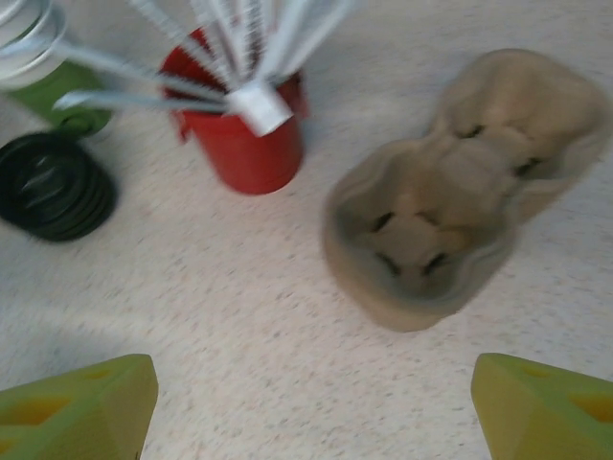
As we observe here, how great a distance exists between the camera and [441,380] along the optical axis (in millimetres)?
287

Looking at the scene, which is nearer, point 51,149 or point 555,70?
point 555,70

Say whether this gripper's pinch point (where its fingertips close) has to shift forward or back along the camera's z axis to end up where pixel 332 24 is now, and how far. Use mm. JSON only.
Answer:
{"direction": "forward", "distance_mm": 109}

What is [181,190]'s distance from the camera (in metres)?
0.365

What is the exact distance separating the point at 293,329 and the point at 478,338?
0.148 metres

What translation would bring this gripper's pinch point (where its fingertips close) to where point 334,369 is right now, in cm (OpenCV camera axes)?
(2.0, 7.3, 20.3)

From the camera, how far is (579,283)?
1.004 feet

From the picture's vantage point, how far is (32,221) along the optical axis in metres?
0.303

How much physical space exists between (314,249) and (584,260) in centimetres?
22.8

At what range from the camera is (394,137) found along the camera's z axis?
0.368 m

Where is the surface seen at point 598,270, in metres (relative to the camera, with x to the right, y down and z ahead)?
(0.241, 0.031, 0.308)

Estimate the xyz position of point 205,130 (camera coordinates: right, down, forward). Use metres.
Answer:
(-0.072, -0.073, 0.265)

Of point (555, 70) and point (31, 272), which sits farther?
point (31, 272)

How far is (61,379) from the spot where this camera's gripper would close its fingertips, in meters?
0.055

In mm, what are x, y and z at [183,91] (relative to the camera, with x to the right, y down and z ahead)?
(-94, -107, 281)

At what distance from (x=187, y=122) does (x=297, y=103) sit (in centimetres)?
8.4

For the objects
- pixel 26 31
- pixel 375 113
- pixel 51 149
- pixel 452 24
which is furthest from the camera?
pixel 452 24

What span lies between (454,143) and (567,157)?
0.227 feet

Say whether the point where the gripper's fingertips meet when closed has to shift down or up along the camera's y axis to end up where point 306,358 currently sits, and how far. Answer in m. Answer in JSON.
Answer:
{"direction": "down", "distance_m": 0.066}

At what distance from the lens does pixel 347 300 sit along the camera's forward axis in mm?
315

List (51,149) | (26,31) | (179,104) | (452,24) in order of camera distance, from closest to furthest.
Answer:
(179,104) < (26,31) < (51,149) < (452,24)

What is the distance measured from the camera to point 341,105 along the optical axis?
15.23 inches

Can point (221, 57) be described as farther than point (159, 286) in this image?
No

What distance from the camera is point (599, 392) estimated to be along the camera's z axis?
7.0 centimetres

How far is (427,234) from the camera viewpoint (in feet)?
0.858

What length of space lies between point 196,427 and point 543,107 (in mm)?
353

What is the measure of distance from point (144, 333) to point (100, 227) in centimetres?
11.5
